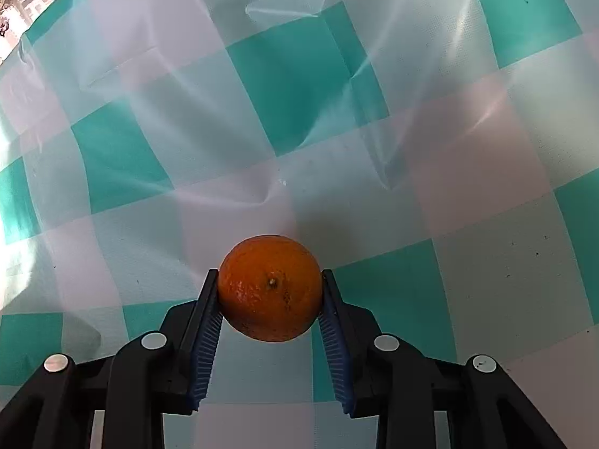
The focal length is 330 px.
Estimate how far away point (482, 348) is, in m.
0.090
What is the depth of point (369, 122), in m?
0.135
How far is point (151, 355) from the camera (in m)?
0.073
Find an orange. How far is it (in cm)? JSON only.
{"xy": [268, 284], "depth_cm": 10.6}
